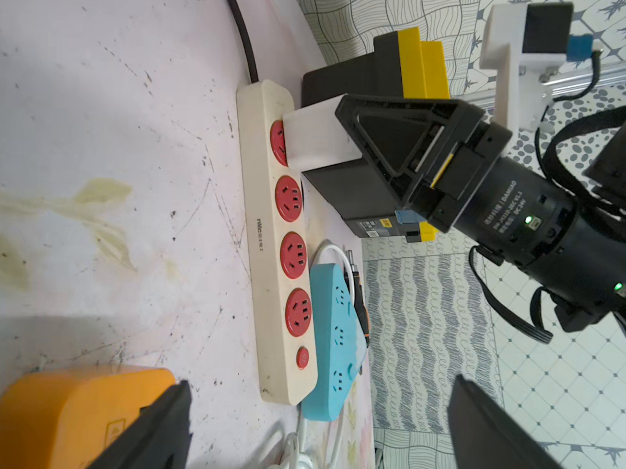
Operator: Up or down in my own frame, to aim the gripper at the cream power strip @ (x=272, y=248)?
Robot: down
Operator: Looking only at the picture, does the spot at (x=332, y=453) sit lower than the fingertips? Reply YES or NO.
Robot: YES
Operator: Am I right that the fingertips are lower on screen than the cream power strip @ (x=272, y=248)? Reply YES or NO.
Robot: YES
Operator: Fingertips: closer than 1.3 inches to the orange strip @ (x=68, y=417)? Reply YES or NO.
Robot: NO
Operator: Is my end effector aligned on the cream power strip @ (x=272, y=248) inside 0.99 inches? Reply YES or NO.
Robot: NO
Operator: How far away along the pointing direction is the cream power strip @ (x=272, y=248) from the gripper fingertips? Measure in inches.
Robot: roughly 6.2 inches
